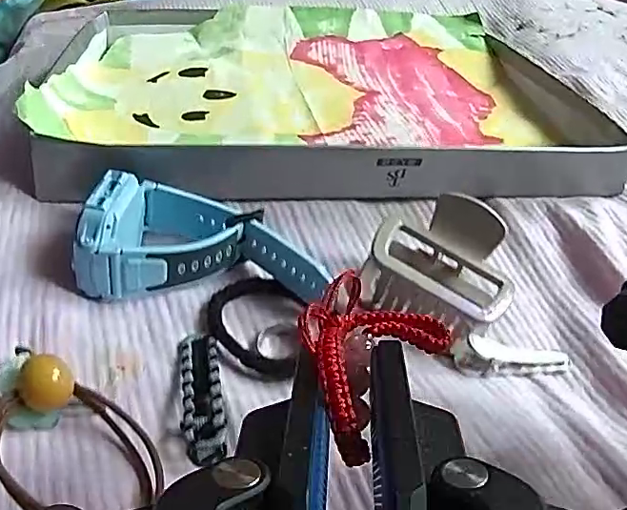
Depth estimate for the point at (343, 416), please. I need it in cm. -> 10.9 cm
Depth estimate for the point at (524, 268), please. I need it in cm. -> 28.1 cm
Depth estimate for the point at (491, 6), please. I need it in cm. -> 58.1 cm
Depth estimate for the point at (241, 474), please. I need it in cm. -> 7.8 cm
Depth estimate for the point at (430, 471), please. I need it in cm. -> 8.0 cm
